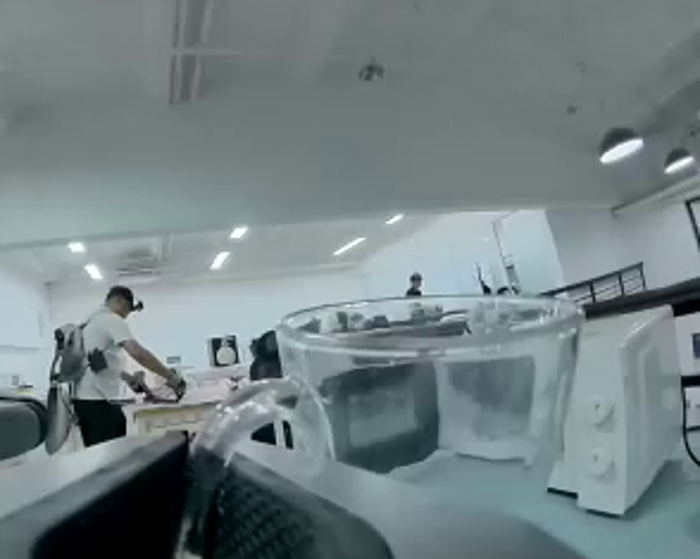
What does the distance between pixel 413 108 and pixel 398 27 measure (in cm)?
102.5

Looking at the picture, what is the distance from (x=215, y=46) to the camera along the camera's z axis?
2544mm

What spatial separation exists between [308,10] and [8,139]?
2.911 m

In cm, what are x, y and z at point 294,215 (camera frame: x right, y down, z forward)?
(-49.5, -59.3, 331.4)

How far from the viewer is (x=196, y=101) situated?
290.4 centimetres

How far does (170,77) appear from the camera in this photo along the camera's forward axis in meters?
2.490

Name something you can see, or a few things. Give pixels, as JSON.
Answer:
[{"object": "cup", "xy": [436, 377]}]

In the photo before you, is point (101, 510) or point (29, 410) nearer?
point (101, 510)

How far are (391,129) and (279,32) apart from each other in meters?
1.592

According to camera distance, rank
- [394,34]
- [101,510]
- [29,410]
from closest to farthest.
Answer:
[101,510] < [29,410] < [394,34]

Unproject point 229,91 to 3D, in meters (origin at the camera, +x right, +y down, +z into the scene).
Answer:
(-1.040, -1.818, 3.057)

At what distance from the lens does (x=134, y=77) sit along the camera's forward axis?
2.401 metres

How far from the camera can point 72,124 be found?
2.338 m

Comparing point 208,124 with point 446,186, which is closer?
point 208,124

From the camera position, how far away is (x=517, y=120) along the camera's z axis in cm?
480.3

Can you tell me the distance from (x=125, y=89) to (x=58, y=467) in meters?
3.498

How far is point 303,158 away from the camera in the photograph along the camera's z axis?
11.046ft

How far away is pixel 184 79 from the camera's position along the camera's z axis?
263.7cm
